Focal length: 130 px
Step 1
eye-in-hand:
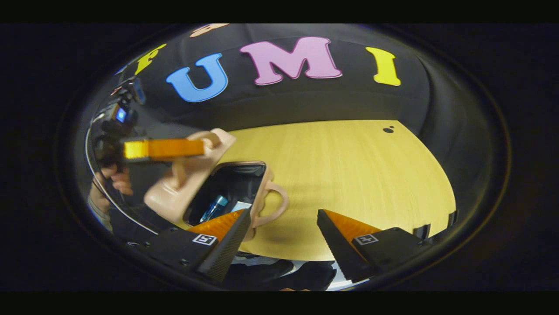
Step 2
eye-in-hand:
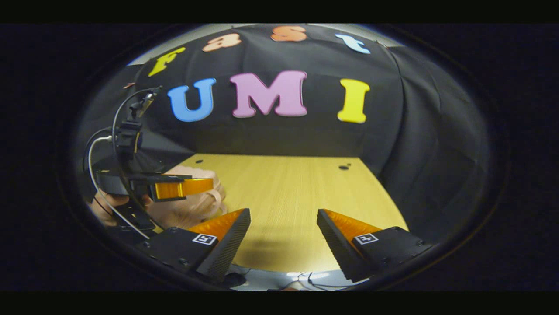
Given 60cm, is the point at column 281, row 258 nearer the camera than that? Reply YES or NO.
YES.
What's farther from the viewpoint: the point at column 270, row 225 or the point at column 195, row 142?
point at column 195, row 142
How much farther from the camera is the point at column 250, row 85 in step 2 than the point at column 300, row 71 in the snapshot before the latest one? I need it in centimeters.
10.4
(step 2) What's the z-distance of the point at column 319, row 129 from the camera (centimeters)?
62.6
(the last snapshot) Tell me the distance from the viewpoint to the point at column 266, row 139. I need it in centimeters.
69.5
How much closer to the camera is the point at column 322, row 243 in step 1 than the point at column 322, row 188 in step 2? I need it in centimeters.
23.1
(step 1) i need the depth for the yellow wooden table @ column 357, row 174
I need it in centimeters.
33.2
